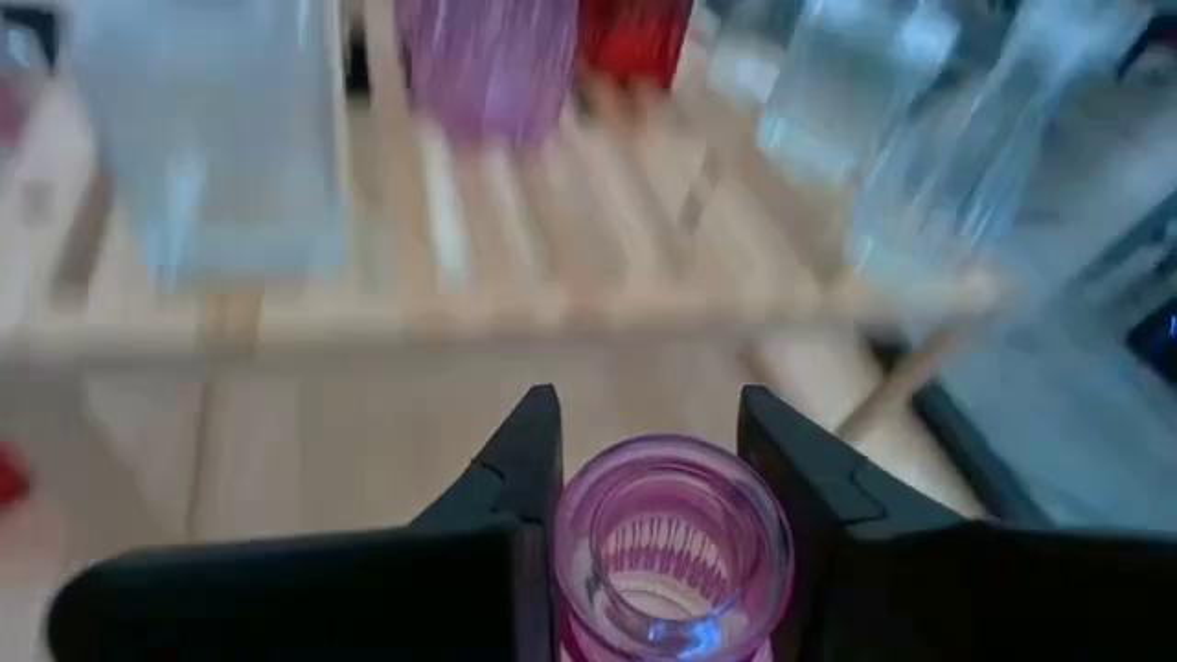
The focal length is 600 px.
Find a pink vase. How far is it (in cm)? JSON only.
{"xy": [488, 48], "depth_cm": 24.1}
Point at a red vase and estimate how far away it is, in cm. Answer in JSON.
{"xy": [631, 28], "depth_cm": 31.0}
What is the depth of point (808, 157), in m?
0.317
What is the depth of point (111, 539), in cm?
26.8
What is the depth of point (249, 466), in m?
0.306
